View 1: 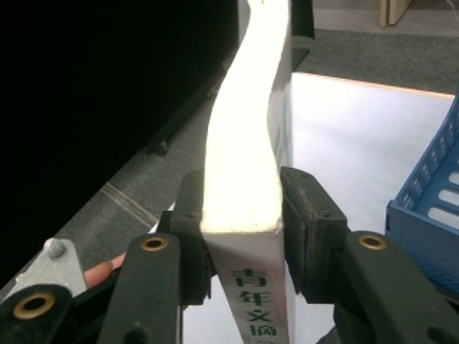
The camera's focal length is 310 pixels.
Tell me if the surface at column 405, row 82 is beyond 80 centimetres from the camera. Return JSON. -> {"answer": true}
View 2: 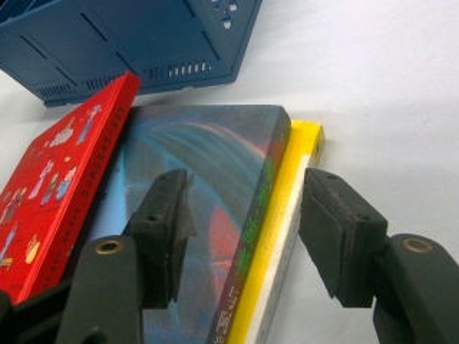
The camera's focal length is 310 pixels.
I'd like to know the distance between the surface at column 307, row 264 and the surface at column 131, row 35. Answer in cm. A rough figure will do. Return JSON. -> {"answer_cm": 19}
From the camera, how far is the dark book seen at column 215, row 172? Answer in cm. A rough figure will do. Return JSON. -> {"answer_cm": 15}
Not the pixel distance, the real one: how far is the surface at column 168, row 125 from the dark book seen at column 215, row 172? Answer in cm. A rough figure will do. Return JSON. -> {"answer_cm": 5}
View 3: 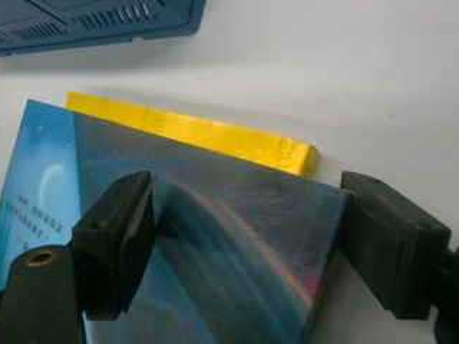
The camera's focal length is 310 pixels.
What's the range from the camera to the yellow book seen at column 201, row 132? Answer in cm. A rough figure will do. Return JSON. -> {"answer_cm": 12}
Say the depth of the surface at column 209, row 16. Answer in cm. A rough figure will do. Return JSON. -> {"answer_cm": 15}
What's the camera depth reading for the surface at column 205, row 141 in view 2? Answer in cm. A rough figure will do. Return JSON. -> {"answer_cm": 17}
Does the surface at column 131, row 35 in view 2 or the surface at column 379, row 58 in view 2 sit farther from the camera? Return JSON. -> {"answer": "surface at column 131, row 35 in view 2"}
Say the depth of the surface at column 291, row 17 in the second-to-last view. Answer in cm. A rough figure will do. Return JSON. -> {"answer_cm": 25}
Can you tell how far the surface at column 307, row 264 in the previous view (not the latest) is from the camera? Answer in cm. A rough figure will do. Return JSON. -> {"answer_cm": 15}
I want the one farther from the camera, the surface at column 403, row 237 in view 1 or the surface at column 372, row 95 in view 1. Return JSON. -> {"answer": "surface at column 372, row 95 in view 1"}
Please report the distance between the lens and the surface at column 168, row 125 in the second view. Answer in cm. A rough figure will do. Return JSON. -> {"answer_cm": 19}
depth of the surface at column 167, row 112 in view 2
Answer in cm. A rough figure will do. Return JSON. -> {"answer_cm": 19}
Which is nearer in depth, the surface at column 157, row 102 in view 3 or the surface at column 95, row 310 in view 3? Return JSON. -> {"answer": "surface at column 95, row 310 in view 3"}
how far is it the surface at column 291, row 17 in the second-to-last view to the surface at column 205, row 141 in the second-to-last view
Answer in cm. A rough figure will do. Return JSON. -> {"answer_cm": 14}
